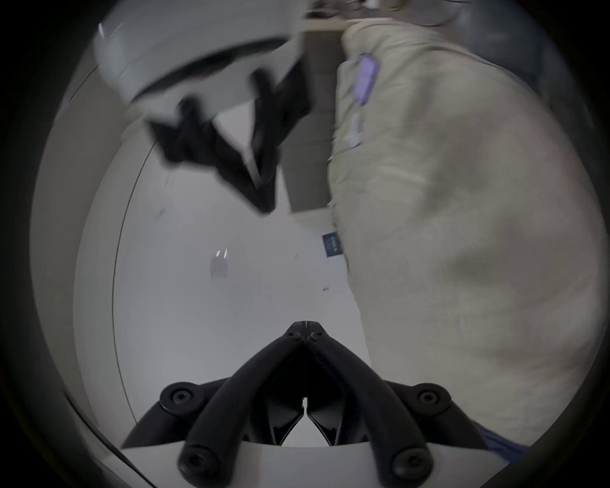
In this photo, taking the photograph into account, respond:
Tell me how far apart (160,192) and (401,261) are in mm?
2284

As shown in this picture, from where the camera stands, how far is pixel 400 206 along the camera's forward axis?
0.41 metres

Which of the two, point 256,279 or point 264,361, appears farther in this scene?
point 256,279

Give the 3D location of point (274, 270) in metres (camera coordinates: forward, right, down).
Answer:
(1.305, -0.225, 0.191)

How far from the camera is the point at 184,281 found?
132.9 centimetres

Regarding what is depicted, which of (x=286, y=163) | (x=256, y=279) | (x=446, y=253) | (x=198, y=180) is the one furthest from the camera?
(x=198, y=180)

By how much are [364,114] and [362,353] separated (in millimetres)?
1285

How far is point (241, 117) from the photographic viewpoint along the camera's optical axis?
1627 millimetres

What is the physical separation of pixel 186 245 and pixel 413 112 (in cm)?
178.4

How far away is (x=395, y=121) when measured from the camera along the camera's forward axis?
0.32 meters

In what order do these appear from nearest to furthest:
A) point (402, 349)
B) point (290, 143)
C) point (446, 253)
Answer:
point (446, 253) → point (402, 349) → point (290, 143)

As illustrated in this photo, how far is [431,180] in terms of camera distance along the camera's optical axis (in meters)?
0.28

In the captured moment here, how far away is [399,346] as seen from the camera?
1.826 ft

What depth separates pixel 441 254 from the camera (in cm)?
30.2

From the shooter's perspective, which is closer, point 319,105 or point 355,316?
point 319,105

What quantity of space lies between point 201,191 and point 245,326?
1.38 metres

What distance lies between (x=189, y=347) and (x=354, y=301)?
1362 mm

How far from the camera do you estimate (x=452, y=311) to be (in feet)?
0.91

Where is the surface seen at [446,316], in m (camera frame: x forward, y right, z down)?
(0.296, 0.310, 0.158)

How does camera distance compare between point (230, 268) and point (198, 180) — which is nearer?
point (230, 268)

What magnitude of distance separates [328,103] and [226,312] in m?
1.42

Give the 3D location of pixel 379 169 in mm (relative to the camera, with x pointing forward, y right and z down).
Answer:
(455, 210, -213)

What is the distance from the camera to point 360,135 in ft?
1.61
